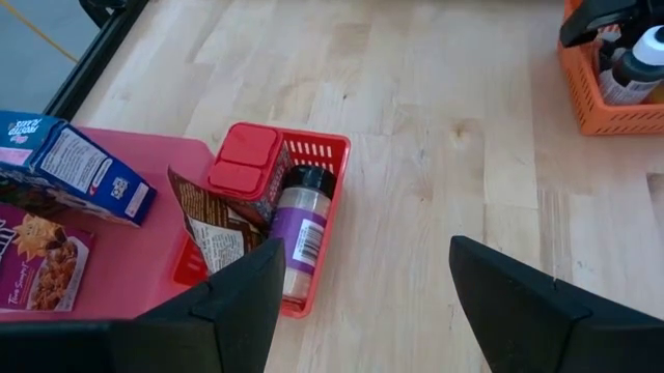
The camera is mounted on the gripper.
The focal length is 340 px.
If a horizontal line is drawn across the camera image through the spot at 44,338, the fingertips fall above it.
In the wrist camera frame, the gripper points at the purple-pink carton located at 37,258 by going down.
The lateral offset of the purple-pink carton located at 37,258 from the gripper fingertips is 10.0 inches left.
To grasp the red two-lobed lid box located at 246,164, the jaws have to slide left.
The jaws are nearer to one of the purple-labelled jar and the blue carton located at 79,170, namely the purple-labelled jar.
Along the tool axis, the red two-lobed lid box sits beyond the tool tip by 6.0 inches.
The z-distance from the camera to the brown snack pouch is 9.4 inches.
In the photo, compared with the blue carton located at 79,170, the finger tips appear lower.
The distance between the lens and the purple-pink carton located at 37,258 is 10.8 inches.
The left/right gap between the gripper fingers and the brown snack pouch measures 3.9 inches left.
